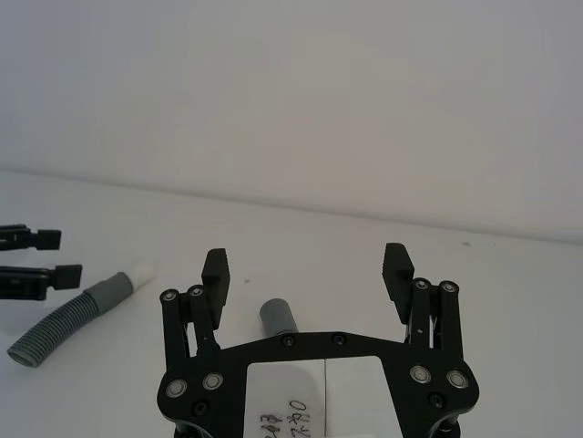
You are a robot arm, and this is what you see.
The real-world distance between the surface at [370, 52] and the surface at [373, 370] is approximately 34cm.
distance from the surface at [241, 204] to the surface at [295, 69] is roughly 19cm
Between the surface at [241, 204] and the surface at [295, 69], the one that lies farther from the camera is the surface at [241, 204].
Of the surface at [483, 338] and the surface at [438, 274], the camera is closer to the surface at [483, 338].
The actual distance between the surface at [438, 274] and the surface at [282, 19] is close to 32cm.
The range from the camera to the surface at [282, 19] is 37cm.
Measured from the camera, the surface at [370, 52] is 37cm away.
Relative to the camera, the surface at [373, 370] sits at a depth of 11cm.
